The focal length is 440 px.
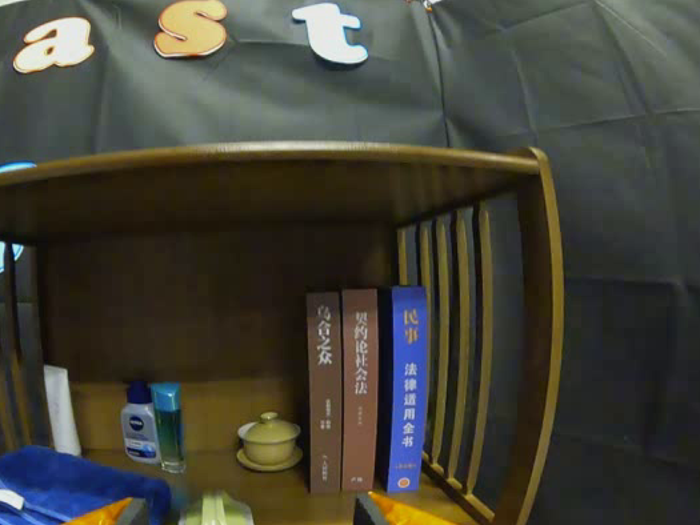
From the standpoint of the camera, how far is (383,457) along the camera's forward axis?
1.473ft

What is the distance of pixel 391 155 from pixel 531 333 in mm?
189

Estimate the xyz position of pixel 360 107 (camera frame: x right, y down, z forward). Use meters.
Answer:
(0.045, -0.444, 1.033)

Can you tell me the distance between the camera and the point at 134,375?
54.7 cm

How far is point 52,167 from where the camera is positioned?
8.96 inches

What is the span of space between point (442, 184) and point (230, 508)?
15.30 inches

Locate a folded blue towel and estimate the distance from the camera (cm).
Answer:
[47,492], 27.6 cm

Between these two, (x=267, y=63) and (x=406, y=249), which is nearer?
(x=406, y=249)

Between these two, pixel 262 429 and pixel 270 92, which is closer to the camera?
pixel 262 429

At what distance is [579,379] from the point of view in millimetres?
789

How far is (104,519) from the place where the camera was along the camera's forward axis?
3.73 inches

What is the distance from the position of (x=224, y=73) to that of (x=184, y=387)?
2.724 ft

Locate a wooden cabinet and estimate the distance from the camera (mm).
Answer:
[214, 360], 574 mm

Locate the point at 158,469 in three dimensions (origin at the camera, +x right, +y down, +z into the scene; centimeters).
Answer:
(-24.2, 31.0, 46.9)

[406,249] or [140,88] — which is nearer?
[406,249]

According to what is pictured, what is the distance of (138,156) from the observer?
0.241 m

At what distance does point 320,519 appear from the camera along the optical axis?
37.1 cm

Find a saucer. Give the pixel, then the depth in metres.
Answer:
(271, 461), 0.483 metres

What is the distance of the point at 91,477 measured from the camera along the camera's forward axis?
0.323 meters

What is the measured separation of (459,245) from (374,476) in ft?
1.059
